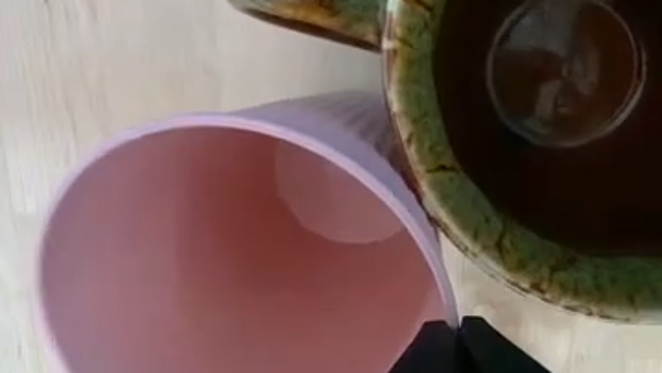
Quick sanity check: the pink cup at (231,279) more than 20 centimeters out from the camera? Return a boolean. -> False
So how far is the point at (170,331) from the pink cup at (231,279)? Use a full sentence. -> The 3D distance between the point at (170,331) and the pink cup at (231,279) comes to 2.6 centimeters.
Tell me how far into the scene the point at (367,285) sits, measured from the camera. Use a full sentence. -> The estimated depth of the point at (367,285) from the camera is 17.8 centimeters.
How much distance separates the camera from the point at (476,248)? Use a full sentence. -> The image puts the point at (476,248) at a depth of 11.7 centimeters.
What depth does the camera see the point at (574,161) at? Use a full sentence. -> Looking through the camera, the point at (574,161) is about 19.7 centimeters away.
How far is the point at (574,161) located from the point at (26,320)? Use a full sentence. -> The point at (574,161) and the point at (26,320) sit about 24.0 centimeters from each other.
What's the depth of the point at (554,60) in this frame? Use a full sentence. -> In this image, the depth of the point at (554,60) is roughly 21.0 centimeters.
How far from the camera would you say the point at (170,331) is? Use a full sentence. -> The distance from the camera to the point at (170,331) is 14.0 centimeters.
